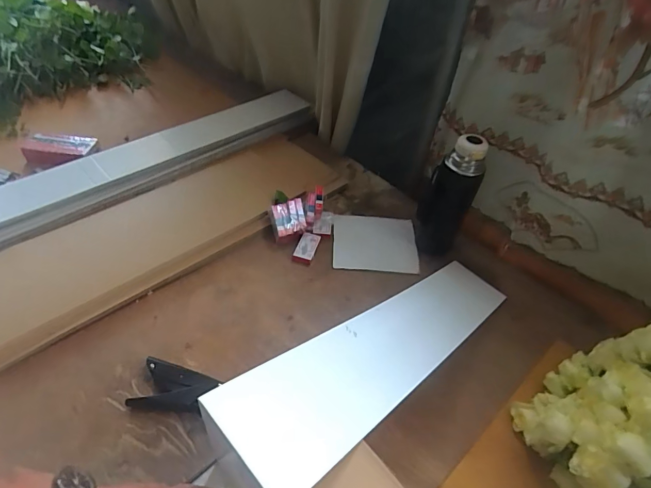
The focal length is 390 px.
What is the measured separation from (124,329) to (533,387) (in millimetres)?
667

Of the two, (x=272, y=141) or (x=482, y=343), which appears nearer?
(x=482, y=343)

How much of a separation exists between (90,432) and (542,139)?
2.798ft

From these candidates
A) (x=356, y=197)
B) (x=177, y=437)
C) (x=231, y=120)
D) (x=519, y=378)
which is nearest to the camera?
(x=177, y=437)

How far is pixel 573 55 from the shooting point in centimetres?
61.2

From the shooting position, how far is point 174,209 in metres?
0.882

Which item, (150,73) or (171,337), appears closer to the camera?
(171,337)

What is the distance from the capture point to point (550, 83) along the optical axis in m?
0.654

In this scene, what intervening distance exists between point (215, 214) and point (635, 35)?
79.9 centimetres

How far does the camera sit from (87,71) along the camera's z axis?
1128mm

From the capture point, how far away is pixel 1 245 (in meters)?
0.722

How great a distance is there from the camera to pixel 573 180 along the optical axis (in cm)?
65.3

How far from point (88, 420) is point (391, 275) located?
1.792 ft

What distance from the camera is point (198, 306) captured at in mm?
697

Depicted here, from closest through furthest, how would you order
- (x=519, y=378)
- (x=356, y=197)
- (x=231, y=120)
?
1. (x=519, y=378)
2. (x=356, y=197)
3. (x=231, y=120)

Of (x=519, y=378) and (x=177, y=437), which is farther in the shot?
(x=519, y=378)

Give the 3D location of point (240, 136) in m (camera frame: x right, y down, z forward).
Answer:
(-0.218, -0.275, 1.012)

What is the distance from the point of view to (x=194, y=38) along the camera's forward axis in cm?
132.2

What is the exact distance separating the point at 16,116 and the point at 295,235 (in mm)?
799

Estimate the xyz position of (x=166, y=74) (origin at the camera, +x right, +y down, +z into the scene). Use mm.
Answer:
(-460, -493, 1141)

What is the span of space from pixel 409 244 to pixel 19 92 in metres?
1.085

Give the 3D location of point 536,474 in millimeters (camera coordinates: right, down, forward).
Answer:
(292, 318, 544)

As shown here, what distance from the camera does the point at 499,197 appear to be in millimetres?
804
